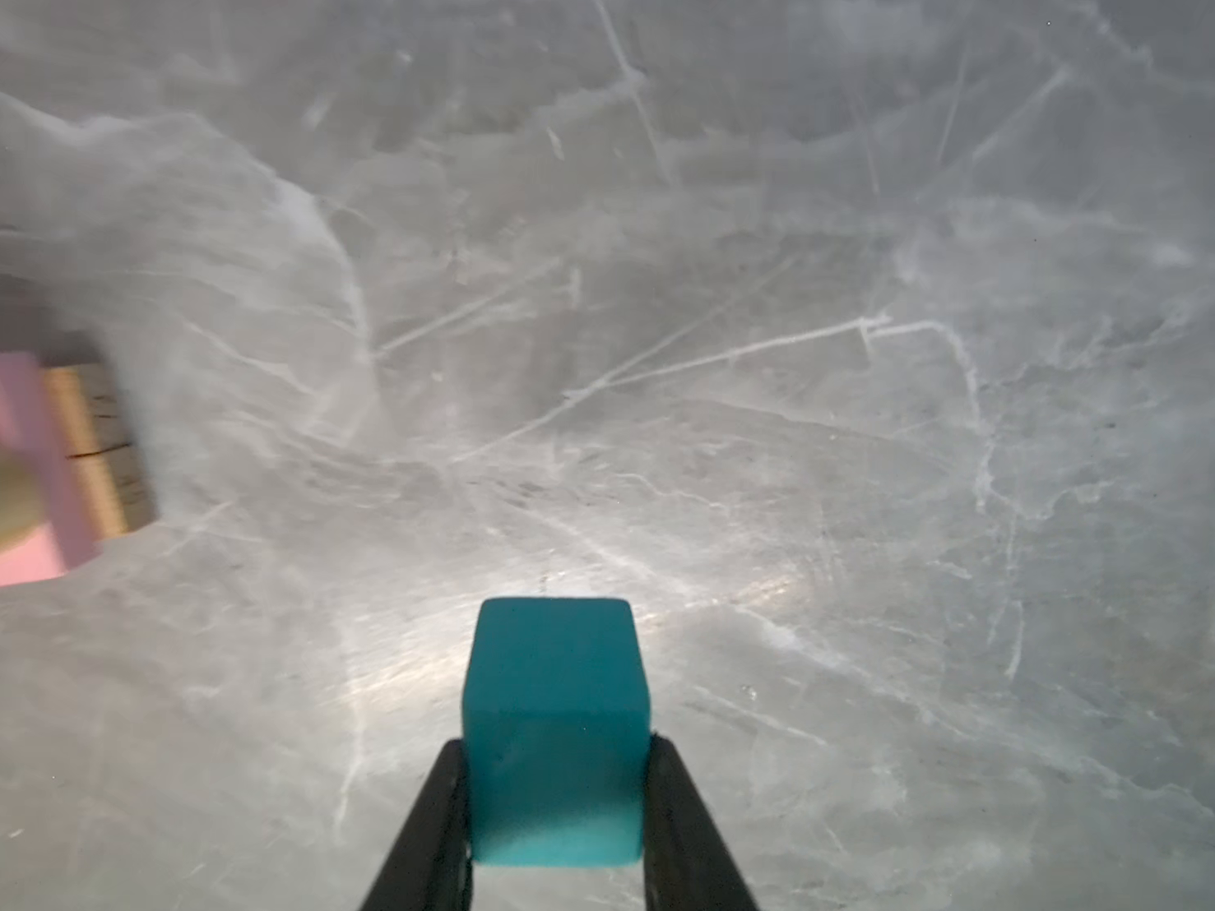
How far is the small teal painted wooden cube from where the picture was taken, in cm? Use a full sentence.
The small teal painted wooden cube has a depth from the camera of 9 cm.
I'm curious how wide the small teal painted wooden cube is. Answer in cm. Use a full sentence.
A gripper closing on the small teal painted wooden cube needs an opening of about 3 cm.
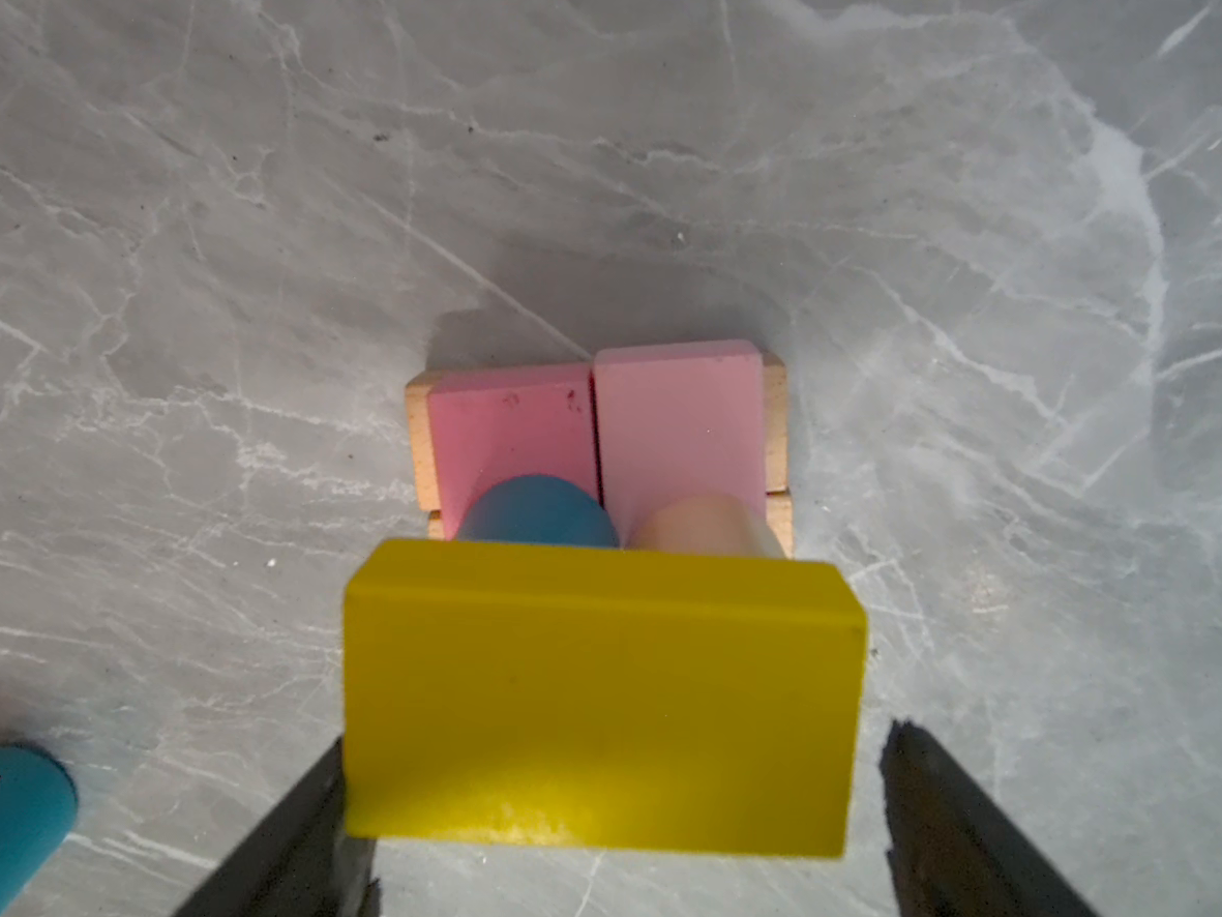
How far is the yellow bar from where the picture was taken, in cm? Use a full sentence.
The yellow bar has a depth from the camera of 8 cm.
